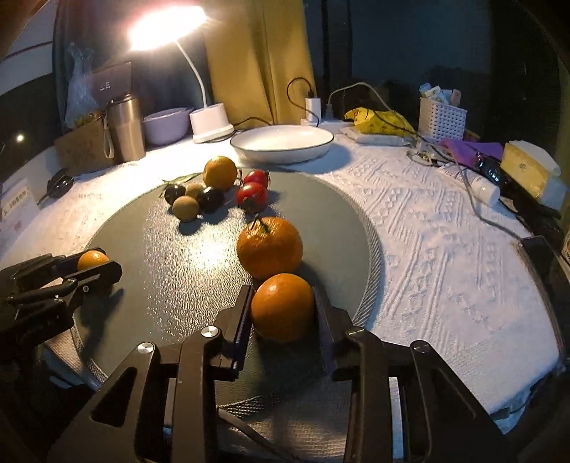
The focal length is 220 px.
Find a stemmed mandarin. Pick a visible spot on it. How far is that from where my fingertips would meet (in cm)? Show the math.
Where the fingertips would meet: pixel (284, 293), depth: about 12.9 cm
Stemmed mandarin: pixel (270, 246), depth: about 13.0 cm
Forward = object depth - fingertip depth = 13.0 - 12.9 = 0.1 cm
Right of the fingertips: about -0.9 cm
Down from the fingertips: about -2.8 cm
Straight-line distance = sqrt(forward^2 + right^2 + down^2) = sqrt(0.1^2 + (-0.9)^2 + (-2.8)^2) = 2.9 cm
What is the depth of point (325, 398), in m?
0.09
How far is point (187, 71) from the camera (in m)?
0.40
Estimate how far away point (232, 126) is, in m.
0.48
